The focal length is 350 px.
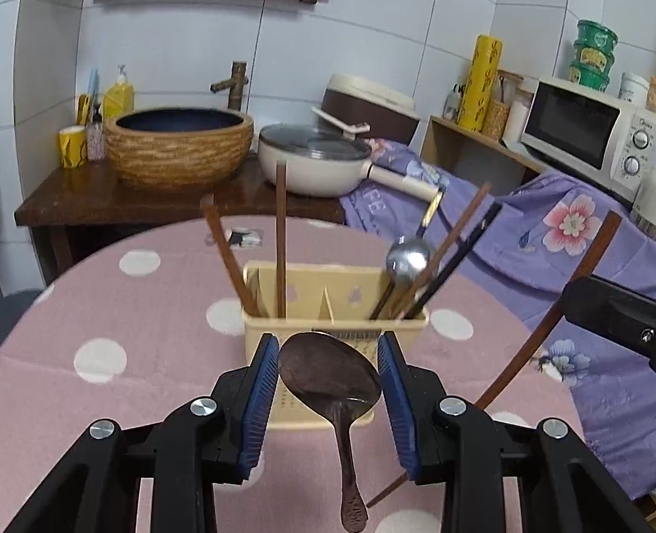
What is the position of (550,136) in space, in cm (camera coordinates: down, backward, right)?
(-38.1, -83.3, 66.5)

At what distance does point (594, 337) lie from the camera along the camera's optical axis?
21.81 inches

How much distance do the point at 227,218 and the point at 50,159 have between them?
1.971 feet

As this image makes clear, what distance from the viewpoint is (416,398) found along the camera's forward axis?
0.085 m

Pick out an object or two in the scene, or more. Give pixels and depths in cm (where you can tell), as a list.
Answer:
- cream perforated utensil holder (331, 324)
- metal spoon (408, 261): 29.3 cm
- microwave (581, 133): 72.8 cm
- woven basin (181, 148): 63.7 cm
- dark brown spoon (331, 375): 12.2 cm
- round table (104, 409): 28.5 cm

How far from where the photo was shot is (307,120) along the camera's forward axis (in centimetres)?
111.1

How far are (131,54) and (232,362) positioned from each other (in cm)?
99.0

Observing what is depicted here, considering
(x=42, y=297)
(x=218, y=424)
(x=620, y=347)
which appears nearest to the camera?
(x=218, y=424)

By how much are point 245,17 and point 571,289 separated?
44.14 inches

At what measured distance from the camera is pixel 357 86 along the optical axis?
0.893 metres

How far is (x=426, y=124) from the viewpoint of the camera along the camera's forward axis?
49.18 inches

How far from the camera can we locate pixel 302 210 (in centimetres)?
76.3

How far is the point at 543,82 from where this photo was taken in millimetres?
813

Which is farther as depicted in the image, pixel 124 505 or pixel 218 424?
pixel 218 424

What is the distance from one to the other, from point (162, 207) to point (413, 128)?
76.3cm

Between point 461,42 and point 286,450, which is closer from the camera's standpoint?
point 286,450

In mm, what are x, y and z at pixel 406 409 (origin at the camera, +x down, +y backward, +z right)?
(37, -82, 20)

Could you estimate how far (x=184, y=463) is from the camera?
0.197ft
